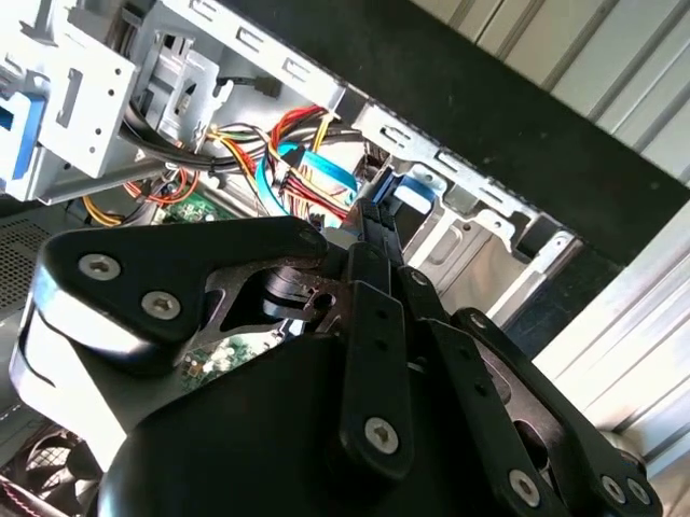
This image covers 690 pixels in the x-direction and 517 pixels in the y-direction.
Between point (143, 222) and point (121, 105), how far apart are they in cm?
20.3

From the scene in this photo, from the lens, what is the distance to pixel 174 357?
71mm

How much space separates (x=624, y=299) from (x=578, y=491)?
0.317 m

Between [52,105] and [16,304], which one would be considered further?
[16,304]

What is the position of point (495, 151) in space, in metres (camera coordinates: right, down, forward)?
(0.057, -0.039, 0.159)

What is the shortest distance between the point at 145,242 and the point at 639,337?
1.299ft

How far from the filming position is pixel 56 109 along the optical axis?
7.81 inches

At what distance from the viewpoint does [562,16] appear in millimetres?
286

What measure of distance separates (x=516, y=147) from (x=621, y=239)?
54 mm

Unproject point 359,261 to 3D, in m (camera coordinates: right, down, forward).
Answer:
(0.004, 0.001, 0.119)

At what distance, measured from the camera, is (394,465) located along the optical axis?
61 millimetres

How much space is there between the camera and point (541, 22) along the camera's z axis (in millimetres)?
289

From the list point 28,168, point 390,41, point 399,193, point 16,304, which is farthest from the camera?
point 16,304

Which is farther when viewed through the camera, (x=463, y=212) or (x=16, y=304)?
(x=16, y=304)

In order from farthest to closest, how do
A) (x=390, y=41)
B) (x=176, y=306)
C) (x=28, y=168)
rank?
1. (x=28, y=168)
2. (x=390, y=41)
3. (x=176, y=306)

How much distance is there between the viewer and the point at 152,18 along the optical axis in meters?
0.230

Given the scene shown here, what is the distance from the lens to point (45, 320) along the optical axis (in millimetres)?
70

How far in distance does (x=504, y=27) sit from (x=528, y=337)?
22.7 cm

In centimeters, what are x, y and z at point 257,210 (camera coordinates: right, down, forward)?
(-7.4, -3.9, 36.6)

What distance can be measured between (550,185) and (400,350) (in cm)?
10.9

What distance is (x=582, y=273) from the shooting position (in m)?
0.168

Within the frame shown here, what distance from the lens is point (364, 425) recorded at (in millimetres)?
64

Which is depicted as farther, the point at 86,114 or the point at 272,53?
the point at 86,114
